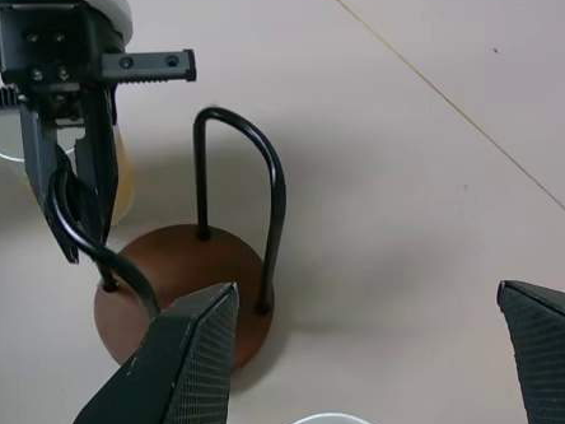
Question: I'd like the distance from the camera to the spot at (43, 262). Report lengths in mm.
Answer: The depth is 338 mm.

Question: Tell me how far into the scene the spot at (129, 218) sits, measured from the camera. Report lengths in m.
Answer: It's about 0.353 m away.

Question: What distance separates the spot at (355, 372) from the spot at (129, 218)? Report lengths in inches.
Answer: ~7.2 in

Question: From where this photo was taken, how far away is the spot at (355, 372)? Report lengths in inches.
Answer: Somewhere near 11.6 in.

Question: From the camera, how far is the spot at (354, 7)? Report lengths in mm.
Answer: Roughly 499 mm.

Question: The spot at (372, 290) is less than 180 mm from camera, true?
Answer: no

